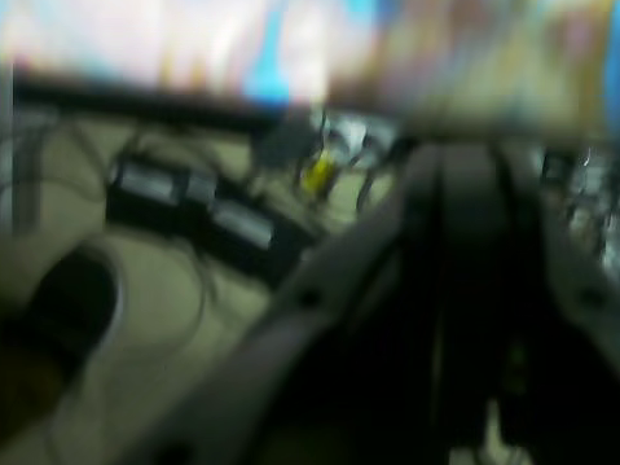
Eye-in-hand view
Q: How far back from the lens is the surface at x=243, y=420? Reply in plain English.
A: The scene depth at the surface at x=243, y=420 is 7.0cm.
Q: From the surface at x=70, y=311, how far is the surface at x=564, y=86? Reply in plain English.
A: Going straight from the surface at x=70, y=311 to the surface at x=564, y=86 covers 100.7cm.
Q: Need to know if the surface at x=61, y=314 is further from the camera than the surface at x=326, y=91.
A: yes
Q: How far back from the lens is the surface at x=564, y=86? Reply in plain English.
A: Seen from the camera, the surface at x=564, y=86 lies at a depth of 16.1cm.
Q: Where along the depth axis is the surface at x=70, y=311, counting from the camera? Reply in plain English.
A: The image puts the surface at x=70, y=311 at a depth of 108.1cm.
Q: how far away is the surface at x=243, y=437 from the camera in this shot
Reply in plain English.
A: The surface at x=243, y=437 lies at roughly 6.8cm from the camera.
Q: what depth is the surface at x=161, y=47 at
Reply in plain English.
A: The surface at x=161, y=47 lies at roughly 19.0cm from the camera.
